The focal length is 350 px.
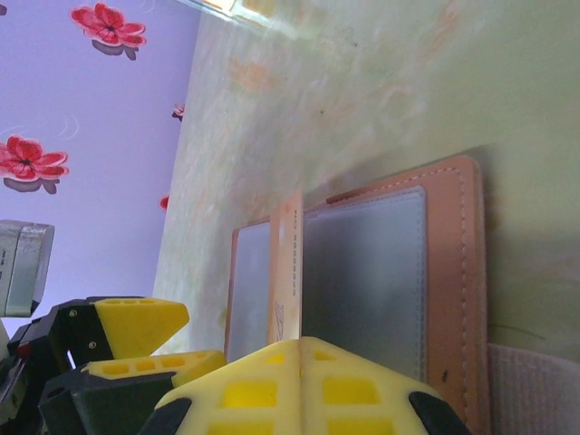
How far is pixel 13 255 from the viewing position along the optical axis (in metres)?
0.158

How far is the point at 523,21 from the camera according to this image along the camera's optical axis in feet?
0.259

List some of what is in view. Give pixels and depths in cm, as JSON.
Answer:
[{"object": "edge-on credit card", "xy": [285, 263], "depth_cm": 11.7}]

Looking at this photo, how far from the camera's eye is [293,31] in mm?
207

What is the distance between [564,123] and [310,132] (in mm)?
109

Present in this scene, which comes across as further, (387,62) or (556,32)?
(387,62)

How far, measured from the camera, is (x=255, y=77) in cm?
25.9

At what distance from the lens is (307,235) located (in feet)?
0.464

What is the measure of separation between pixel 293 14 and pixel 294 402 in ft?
0.705

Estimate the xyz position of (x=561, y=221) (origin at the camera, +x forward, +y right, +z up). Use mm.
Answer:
(66, 51, -1)

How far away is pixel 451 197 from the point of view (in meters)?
0.084

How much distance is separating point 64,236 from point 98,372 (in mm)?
528

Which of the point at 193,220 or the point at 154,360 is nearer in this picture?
the point at 154,360

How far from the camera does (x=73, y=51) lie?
0.596 metres

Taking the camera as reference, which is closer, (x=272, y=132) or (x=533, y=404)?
(x=533, y=404)

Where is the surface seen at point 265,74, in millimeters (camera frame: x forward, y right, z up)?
(241, -19, 98)

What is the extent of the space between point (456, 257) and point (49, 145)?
0.673m

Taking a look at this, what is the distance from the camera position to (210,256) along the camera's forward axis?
0.944ft
